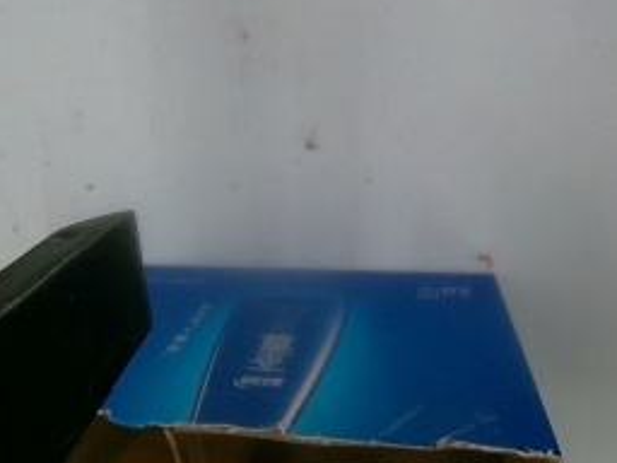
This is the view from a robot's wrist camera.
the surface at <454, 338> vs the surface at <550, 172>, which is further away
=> the surface at <550, 172>
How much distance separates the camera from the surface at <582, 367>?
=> 0.348 m
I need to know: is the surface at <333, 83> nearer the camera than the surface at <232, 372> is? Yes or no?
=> no
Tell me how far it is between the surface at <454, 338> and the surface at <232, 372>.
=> 0.111 m
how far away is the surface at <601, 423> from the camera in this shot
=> 0.361 m
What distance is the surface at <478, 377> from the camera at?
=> 0.232 m
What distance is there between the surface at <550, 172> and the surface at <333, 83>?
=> 0.143 m
